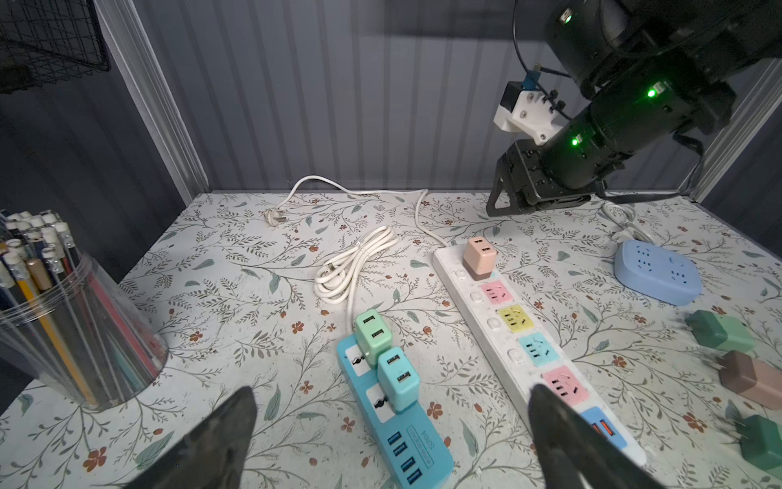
is the blue power strip located at (416, 455) left of the gripper? Yes or no?
No.
Could you work out how the blue power strip located at (416, 455) must move to reach the white power strip located at (528, 359), in terms of the camera's left/right, up/down and forward/back? Give it in cm. No need to be exact.
Right by 13 cm / up by 5 cm / forward by 7 cm.
